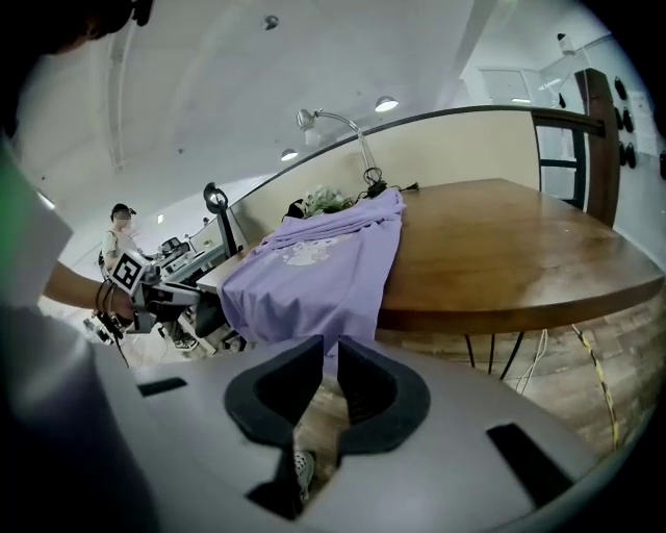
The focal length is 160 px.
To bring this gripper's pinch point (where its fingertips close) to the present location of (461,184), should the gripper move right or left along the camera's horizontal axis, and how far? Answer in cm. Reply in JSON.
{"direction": "right", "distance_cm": 43.8}

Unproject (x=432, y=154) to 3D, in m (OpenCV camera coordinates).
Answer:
(0.362, -0.383, 0.447)

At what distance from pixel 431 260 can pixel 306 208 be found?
21.18 inches

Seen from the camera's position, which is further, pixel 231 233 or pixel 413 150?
pixel 231 233

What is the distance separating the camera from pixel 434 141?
419 millimetres

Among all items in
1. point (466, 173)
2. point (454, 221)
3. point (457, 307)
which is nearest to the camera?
point (457, 307)

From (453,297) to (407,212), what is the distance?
264mm

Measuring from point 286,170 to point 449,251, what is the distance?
839mm

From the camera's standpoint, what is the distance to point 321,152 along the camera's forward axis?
2.055 ft

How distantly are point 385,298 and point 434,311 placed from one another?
0.147 feet

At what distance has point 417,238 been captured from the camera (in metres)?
0.203

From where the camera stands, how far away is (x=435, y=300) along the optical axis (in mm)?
109

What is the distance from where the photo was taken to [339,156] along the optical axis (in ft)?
1.967

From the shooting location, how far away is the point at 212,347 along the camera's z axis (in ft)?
3.834

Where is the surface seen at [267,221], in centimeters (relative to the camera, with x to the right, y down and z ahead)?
(-42.8, -26.0, 98.5)

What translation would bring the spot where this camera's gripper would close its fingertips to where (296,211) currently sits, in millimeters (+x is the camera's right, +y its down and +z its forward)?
(-149, -261, 542)

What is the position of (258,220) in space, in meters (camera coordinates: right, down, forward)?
(-0.517, -0.282, 1.023)

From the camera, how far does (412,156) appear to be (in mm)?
482

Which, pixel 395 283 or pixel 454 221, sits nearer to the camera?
pixel 395 283

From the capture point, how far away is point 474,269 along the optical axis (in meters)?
0.117

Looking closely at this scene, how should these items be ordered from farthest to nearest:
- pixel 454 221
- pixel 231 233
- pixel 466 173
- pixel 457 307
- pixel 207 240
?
pixel 207 240
pixel 231 233
pixel 466 173
pixel 454 221
pixel 457 307

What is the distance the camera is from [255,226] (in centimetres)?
107.2

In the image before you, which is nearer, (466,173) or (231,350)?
(466,173)

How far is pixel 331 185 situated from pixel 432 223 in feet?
1.837

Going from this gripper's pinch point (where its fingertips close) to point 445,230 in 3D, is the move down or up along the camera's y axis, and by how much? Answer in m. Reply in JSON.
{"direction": "up", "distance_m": 0.096}

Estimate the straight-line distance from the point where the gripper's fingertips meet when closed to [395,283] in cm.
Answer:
8.4

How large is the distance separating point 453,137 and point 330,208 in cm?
53.5
